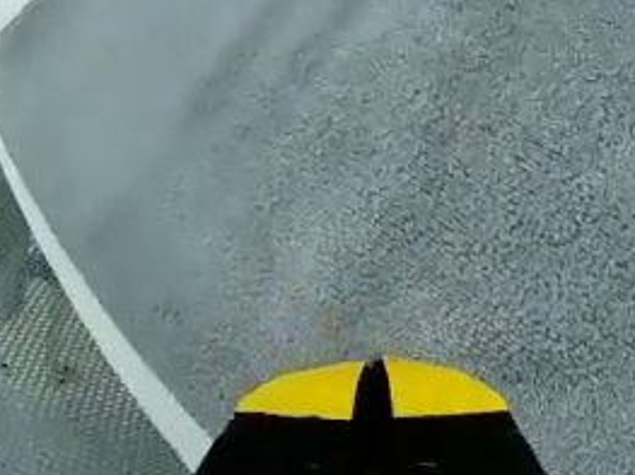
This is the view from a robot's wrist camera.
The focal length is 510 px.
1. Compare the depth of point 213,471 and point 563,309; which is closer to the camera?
point 213,471
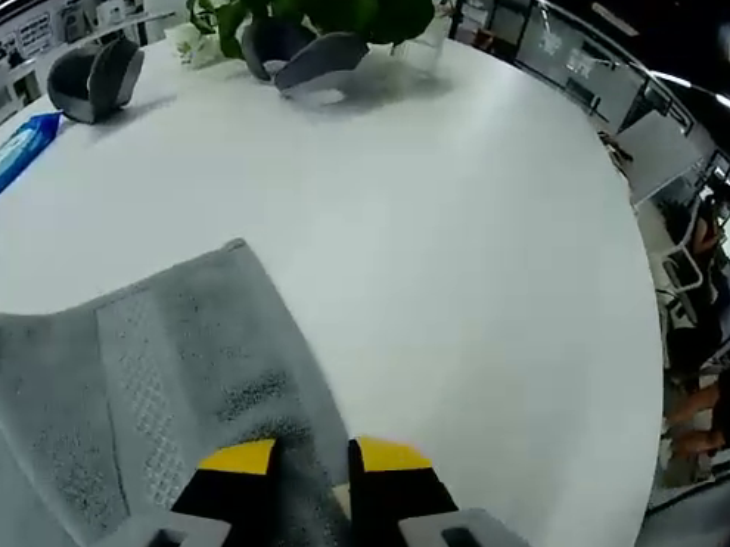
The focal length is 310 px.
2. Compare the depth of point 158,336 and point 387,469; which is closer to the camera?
point 387,469
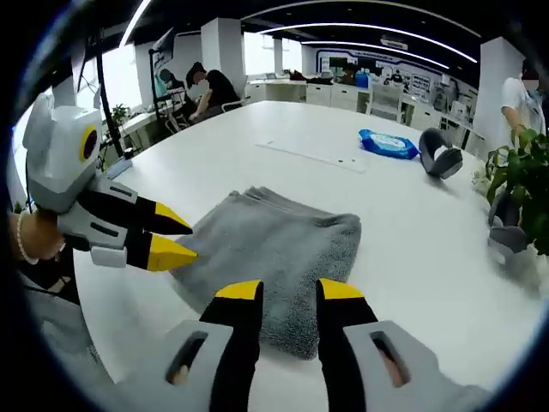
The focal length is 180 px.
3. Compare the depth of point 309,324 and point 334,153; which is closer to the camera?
point 309,324
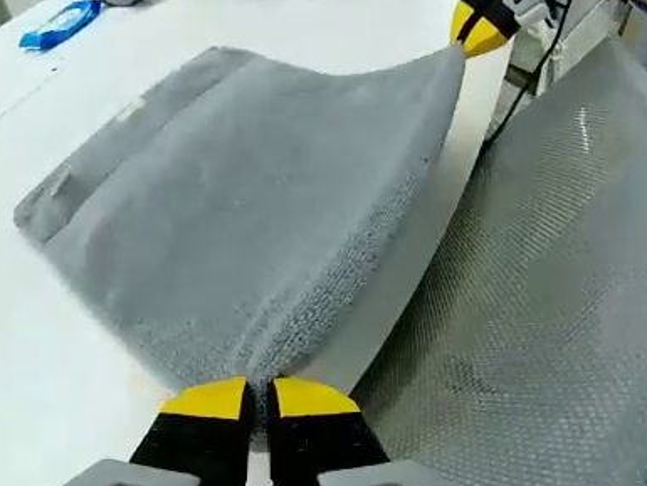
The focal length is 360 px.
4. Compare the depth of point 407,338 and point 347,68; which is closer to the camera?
point 407,338
